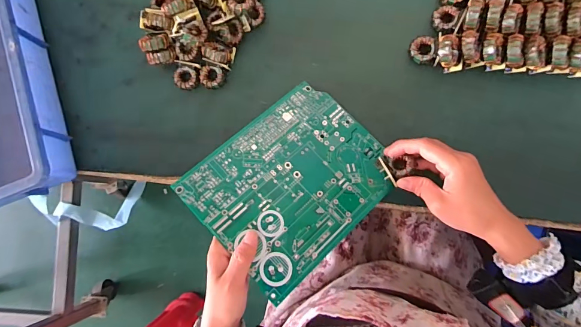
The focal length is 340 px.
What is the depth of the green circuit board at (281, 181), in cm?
40.3
